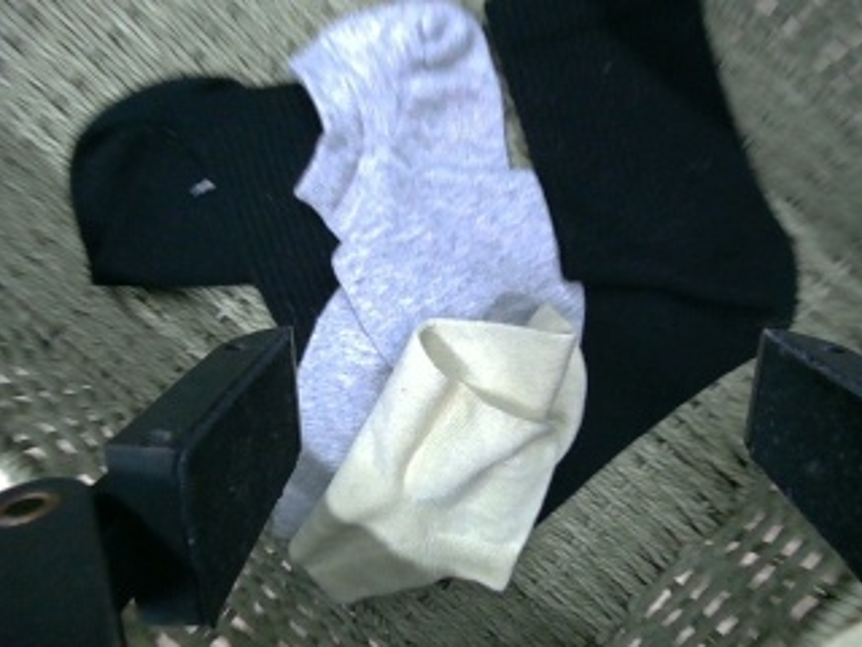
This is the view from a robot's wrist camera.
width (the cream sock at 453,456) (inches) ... 2.4
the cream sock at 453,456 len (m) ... 0.110
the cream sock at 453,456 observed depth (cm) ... 17.2
